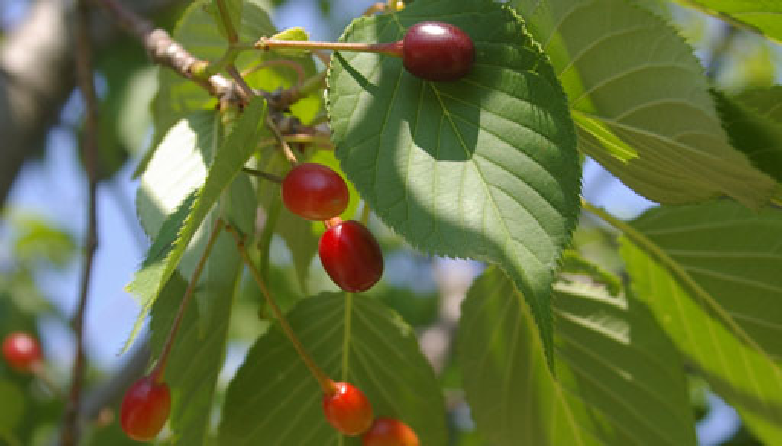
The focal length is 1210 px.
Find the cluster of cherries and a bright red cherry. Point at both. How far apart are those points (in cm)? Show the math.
Cluster of cherries: at (339, 235), depth ≈ 18.8 cm
Bright red cherry: at (352, 257), depth ≈ 18.7 cm
Offset across the image ≈ 0.4 cm
Depth offset = 18.8 − 18.7 = 0.1 cm
Straight-line distance = √(offset across the image² + depth offset²) = √(0.4² + 0.1²) = 0.4 cm
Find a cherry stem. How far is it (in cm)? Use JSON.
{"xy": [281, 318], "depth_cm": 21.6}
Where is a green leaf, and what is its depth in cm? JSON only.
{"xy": [193, 202], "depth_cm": 19.0}
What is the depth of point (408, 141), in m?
0.180
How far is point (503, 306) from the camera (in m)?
0.248
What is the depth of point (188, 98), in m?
0.269
